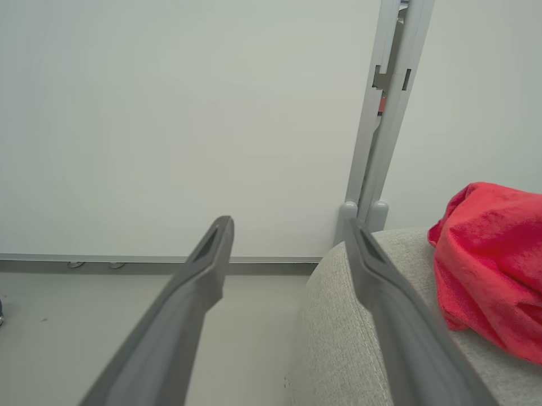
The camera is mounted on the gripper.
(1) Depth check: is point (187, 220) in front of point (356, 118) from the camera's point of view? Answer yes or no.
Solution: no
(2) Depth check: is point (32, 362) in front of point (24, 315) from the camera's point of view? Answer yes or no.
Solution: yes
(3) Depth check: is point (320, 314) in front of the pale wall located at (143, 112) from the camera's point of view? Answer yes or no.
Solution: yes
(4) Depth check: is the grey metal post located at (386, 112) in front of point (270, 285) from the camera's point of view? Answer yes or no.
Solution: yes
